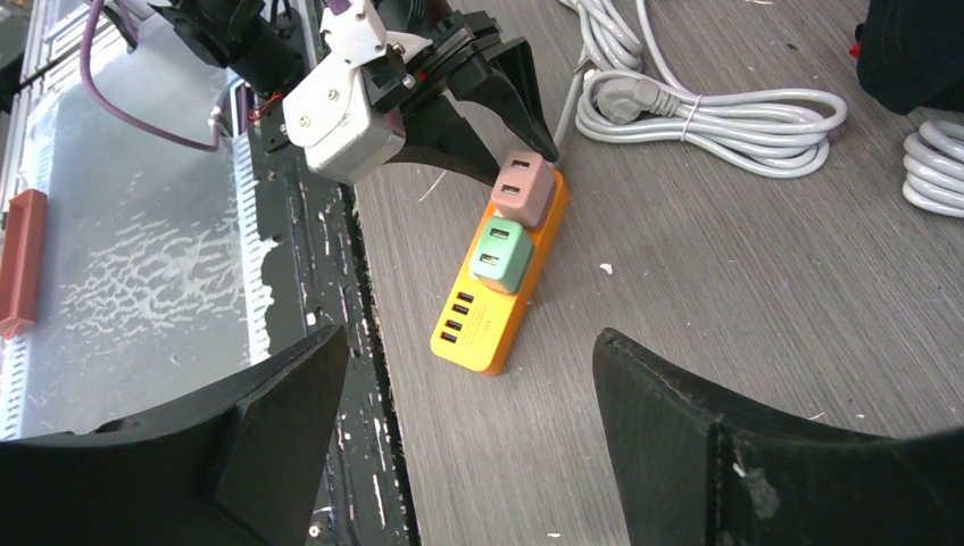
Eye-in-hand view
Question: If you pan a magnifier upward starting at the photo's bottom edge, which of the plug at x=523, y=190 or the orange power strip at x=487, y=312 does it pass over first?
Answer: The orange power strip

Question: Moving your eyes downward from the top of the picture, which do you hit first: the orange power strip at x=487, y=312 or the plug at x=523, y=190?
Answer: The plug

